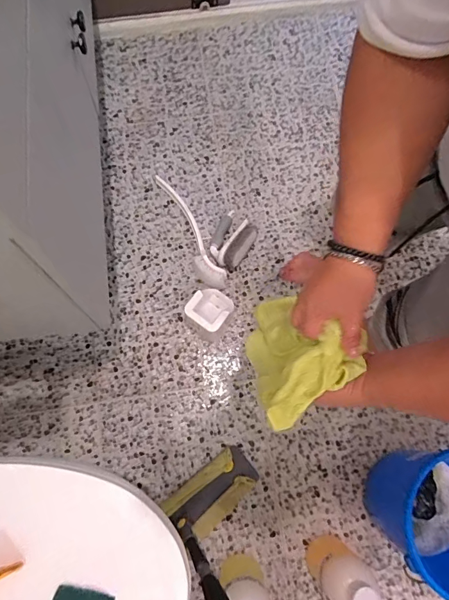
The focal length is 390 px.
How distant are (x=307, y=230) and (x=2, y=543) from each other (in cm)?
94.8

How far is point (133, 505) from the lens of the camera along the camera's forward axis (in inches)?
20.15

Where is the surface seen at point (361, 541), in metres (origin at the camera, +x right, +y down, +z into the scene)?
(0.310, 0.548, 0.885)

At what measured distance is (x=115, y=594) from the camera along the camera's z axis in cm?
46.6

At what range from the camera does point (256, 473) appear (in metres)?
0.91

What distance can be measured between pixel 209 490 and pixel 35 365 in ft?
1.73

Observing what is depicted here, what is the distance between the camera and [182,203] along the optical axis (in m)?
1.10

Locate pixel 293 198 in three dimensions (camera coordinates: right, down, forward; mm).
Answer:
(194, -286, 1121)

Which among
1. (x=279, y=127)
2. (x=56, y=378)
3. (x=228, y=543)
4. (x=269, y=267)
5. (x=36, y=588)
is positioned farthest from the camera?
(x=279, y=127)

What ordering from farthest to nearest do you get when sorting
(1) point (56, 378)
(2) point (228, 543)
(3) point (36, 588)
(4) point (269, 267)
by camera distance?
(4) point (269, 267) > (1) point (56, 378) > (2) point (228, 543) > (3) point (36, 588)

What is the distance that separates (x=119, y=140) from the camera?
1.14 meters

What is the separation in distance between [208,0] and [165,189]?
1.987 feet

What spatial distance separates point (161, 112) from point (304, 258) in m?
0.61

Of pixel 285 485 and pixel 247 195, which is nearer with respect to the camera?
pixel 285 485

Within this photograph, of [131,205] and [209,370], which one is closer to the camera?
[209,370]

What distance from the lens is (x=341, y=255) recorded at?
0.38 metres

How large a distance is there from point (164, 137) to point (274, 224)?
0.42m

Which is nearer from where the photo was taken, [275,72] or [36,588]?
[36,588]

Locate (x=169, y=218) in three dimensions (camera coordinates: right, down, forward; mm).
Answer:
(-155, -227, 1088)

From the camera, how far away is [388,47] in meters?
0.28

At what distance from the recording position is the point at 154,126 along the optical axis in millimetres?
1159

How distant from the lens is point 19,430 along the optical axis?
0.91 meters

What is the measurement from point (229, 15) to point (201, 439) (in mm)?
1260
